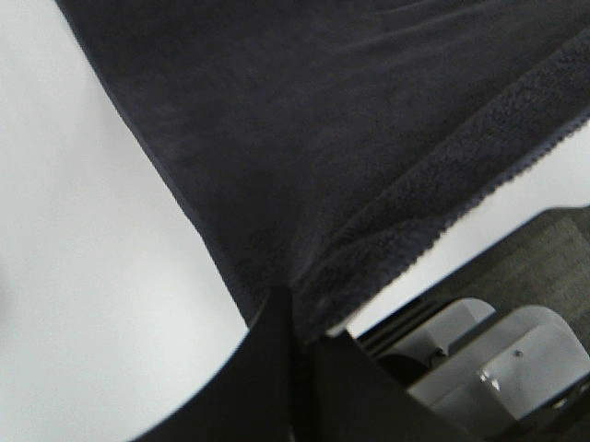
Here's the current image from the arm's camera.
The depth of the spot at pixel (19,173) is 0.424 m.
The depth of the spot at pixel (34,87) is 0.441 m.
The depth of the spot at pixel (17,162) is 0.426 m.
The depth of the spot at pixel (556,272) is 1.414 m.
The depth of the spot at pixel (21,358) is 0.398 m.
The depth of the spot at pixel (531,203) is 0.475 m.
